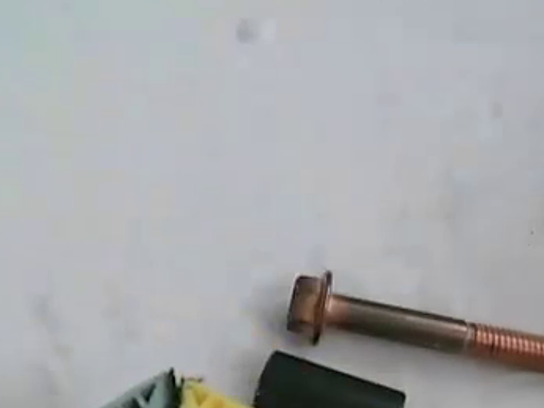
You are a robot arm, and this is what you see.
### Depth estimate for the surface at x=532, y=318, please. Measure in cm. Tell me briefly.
Roughly 18.9 centimeters from the viewpoint.

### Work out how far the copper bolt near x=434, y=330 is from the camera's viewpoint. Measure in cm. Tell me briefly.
About 18.2 centimeters from the camera.

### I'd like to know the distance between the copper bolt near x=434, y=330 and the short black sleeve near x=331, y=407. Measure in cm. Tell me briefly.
It's about 3.4 centimeters.

